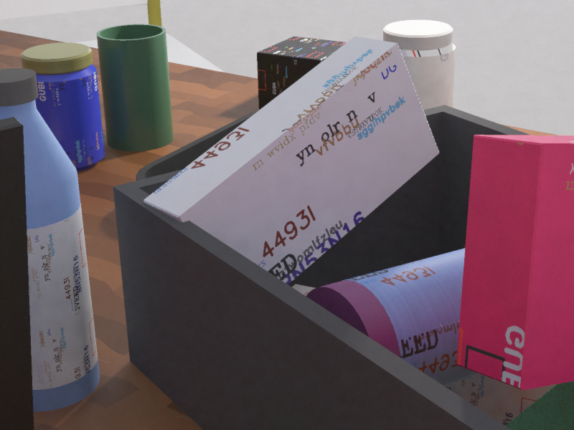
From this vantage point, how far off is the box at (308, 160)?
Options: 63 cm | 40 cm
63 cm
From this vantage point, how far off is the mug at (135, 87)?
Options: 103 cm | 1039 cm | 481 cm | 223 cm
103 cm
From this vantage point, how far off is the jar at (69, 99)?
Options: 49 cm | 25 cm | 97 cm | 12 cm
97 cm
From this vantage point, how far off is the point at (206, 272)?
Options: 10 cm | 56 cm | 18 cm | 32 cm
56 cm
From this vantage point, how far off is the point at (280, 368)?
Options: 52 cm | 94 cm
52 cm
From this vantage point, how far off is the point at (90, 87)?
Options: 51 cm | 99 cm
99 cm
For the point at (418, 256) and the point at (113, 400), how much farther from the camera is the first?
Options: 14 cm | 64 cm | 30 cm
14 cm
